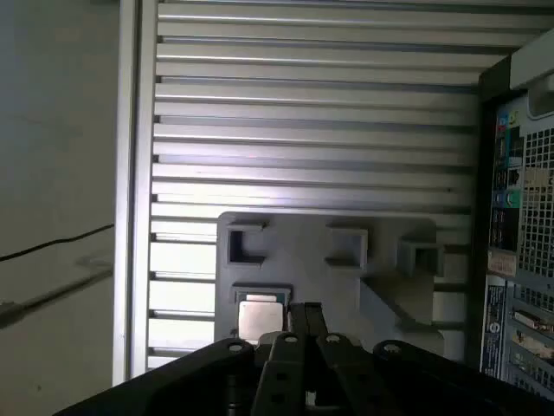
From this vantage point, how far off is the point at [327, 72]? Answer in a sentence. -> The z-distance from the camera to the point at [327, 72] is 13.3 in.
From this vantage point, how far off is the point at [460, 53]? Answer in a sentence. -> The z-distance from the camera to the point at [460, 53] is 13.1 in.
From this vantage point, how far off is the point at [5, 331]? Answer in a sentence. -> The z-distance from the camera to the point at [5, 331] is 48.0 in.
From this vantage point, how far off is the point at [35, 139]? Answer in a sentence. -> The z-distance from the camera to the point at [35, 139] is 46.9 in.
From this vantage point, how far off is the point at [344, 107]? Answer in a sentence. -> The z-distance from the camera to the point at [344, 107] is 13.4 in.
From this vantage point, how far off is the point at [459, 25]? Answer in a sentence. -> The z-distance from the camera to the point at [459, 25] is 13.1 in.
